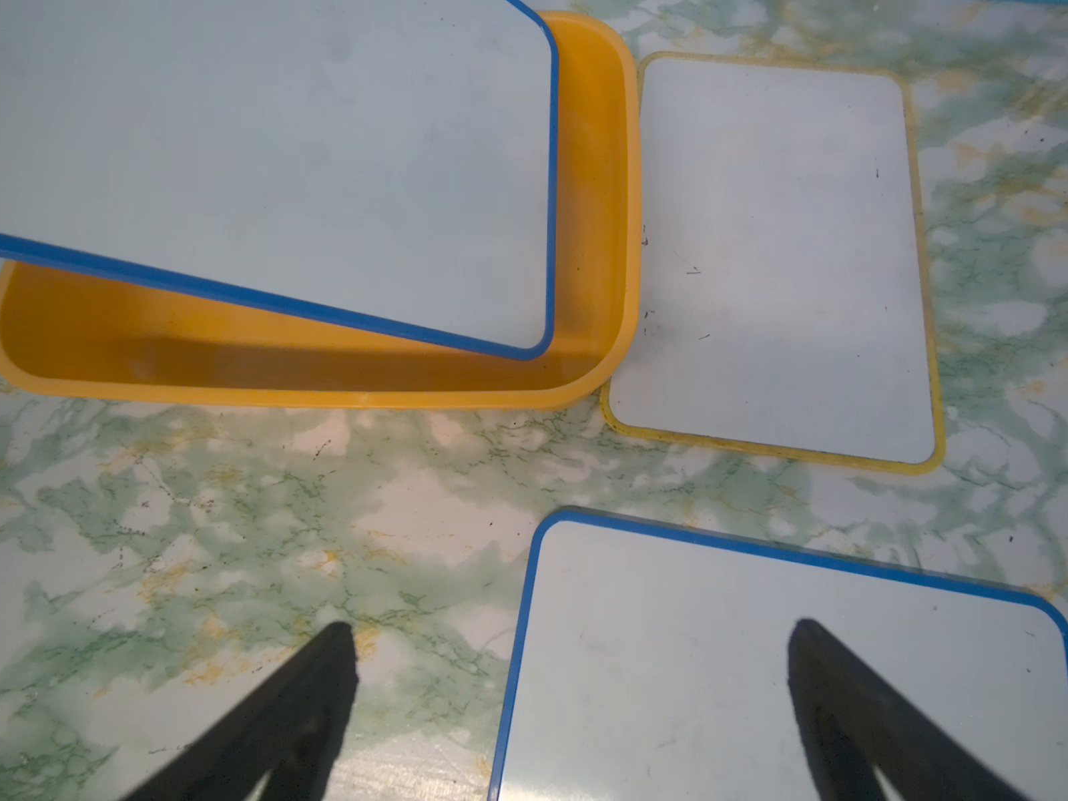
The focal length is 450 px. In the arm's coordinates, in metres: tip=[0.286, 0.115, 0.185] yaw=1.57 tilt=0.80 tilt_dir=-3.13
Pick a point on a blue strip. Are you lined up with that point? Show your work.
Blue strip: pixel (683, 535)
Spot straight below the gripper: (557, 596)
Gap right in the image ≈ 0.075 m
Gap up in the image ≈ 0.033 m
Image right, in the arm's axes = (cos(yaw), sin(yaw)) = (cos(1.57), sin(1.57)) = (0.001, 1.000)
Image up, in the arm's axes = (-sin(yaw), cos(yaw)) = (-1.000, 0.001)
Move = gap right · image right + gap up · image up = 0.075 · (0.001, 1.000) + 0.033 · (-1.000, 0.001) = (-0.033, 0.075) m
Goal = tip + move = (0.286, 0.115) + (-0.033, 0.075) = (0.253, 0.190) m
Distance to move = √((-0.033)² + 0.075²) = 0.082 m
Lined up (within 0.02 m)? 0.082 ≥ 0.02, so no
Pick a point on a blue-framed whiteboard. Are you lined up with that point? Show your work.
Blue-framed whiteboard: pixel (305, 159)
Spot straight below the gripper: (557, 596)
Gap right in the image ≈ -0.120 m
Gap up in the image ≈ 0.182 m
Image right, in the arm's axes = (cos(yaw), sin(yaw)) = (cos(1.57), sin(1.57)) = (0.001, 1.000)
Image up, in the arm's axes = (-sin(yaw), cos(yaw)) = (-1.000, 0.001)
Move = gap right · image right + gap up · image up = -0.120 · (0.001, 1.000) + 0.182 · (-1.000, 0.001) = (-0.182, -0.120) m
Goal = tip + move = (0.286, 0.115) + (-0.182, -0.120) = (0.104, -0.005) m
Distance to move = √((-0.182)² + (-0.120)²) = 0.218 m
Lined up (within 0.02 m)? 0.218 ≥ 0.02, so no
